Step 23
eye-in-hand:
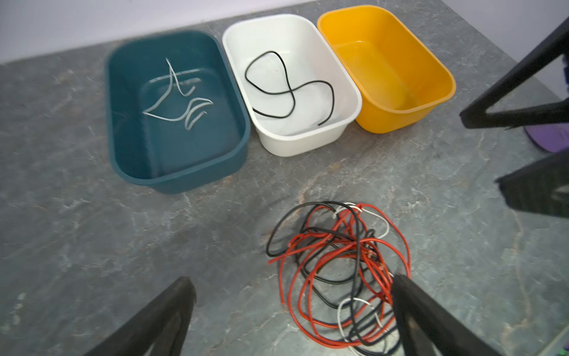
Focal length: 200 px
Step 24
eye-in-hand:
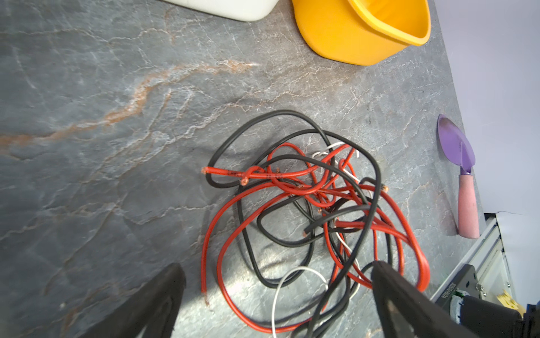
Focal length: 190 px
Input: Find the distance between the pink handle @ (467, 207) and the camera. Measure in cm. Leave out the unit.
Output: 32.0
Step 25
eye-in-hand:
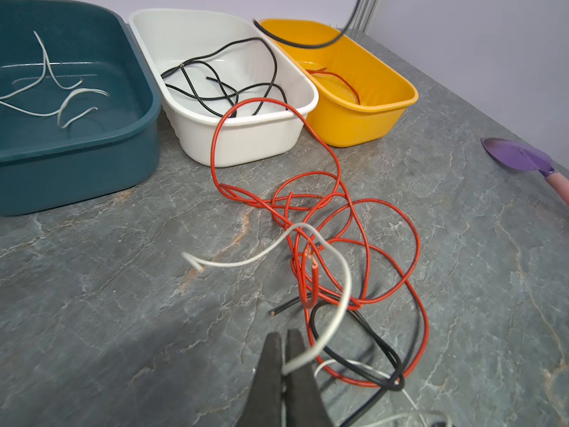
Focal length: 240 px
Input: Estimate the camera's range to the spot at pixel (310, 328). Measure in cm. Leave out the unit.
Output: 17.8
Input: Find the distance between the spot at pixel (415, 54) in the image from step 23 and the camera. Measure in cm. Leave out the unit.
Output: 36.3
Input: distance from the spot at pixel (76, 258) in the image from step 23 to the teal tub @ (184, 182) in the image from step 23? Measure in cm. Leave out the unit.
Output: 15.7
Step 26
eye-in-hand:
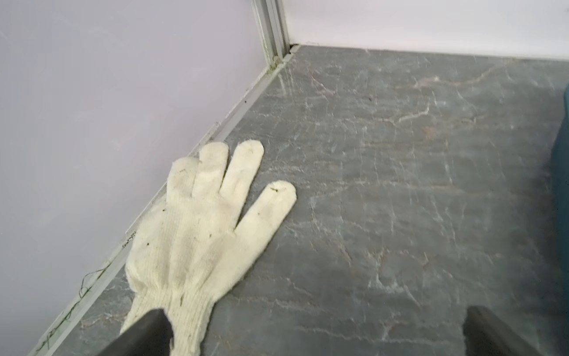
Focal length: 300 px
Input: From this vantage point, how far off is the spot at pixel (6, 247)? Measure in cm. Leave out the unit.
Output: 24.5
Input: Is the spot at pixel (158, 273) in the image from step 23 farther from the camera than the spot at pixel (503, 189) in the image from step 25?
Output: Nope.
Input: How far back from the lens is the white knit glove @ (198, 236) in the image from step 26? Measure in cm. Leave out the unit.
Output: 26.8
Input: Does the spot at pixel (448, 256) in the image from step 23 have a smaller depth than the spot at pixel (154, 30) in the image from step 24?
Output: Nope.
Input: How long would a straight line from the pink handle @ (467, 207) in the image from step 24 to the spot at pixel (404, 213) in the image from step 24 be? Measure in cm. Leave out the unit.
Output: 16.0
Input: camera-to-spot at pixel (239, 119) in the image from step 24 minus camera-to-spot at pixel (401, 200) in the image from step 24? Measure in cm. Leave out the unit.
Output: -10.2
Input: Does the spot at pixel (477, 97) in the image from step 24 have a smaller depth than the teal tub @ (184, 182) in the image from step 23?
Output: Nope.
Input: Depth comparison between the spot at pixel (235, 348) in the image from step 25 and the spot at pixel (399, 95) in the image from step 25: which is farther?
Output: spot at pixel (399, 95) in the image from step 25
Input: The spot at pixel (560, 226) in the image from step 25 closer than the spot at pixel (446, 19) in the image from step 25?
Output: Yep.
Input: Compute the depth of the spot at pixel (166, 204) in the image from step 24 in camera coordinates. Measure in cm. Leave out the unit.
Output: 12.4
